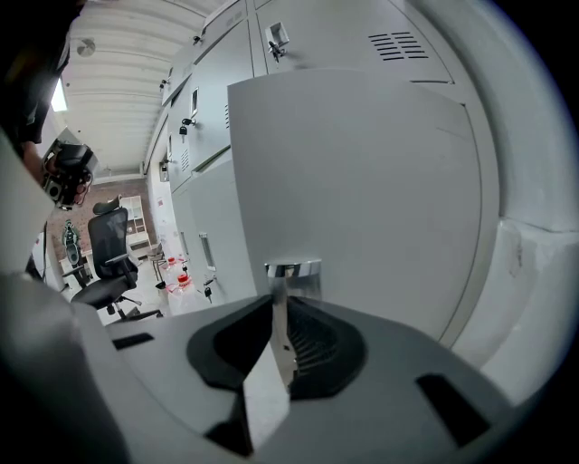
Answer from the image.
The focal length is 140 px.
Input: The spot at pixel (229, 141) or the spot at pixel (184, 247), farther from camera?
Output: The spot at pixel (184, 247).
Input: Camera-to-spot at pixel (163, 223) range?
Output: 132.5 cm.
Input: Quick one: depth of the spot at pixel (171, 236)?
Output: 128.5 cm.
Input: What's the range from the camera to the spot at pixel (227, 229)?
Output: 28.4 cm.
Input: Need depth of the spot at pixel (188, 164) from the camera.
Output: 36.0 cm.
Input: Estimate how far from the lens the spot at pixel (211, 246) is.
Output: 32.7 cm.
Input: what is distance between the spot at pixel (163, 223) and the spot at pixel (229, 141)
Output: 172.2 cm.
